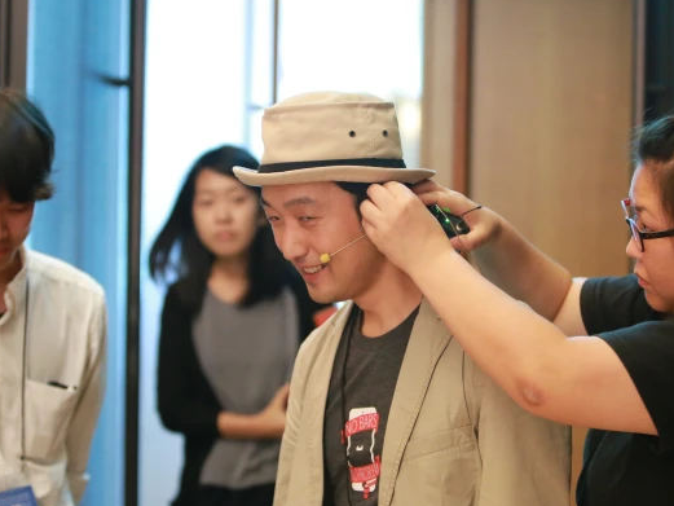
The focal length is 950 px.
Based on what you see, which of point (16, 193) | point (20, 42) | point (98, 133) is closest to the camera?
point (16, 193)

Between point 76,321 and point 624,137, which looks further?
point 624,137

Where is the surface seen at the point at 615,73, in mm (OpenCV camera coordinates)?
(930, -601, 3171)

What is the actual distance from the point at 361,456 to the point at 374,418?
6 centimetres

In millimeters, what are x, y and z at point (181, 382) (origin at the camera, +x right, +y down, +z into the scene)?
(-467, 390, 2883)

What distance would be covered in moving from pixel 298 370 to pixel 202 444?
3.99ft

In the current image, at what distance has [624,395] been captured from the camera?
1245mm

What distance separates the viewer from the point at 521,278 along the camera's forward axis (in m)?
1.70

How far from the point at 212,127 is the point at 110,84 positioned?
14.4 inches

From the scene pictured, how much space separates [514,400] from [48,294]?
4.06ft

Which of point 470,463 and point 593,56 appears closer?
point 470,463

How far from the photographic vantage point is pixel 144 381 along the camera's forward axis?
321 cm

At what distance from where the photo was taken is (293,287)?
2891 mm

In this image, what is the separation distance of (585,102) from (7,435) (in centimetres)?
211

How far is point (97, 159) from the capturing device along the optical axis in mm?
3238

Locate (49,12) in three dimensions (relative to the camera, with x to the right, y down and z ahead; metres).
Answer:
(-0.88, -0.74, 2.98)

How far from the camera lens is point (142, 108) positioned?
3.17m

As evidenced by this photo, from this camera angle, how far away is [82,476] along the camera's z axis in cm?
231

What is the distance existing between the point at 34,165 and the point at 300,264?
77 centimetres

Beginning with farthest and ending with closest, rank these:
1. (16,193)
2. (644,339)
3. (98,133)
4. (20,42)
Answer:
(98,133), (20,42), (16,193), (644,339)

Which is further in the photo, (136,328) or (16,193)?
(136,328)

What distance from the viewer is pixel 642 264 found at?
1.43 meters

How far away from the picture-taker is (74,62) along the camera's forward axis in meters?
3.13
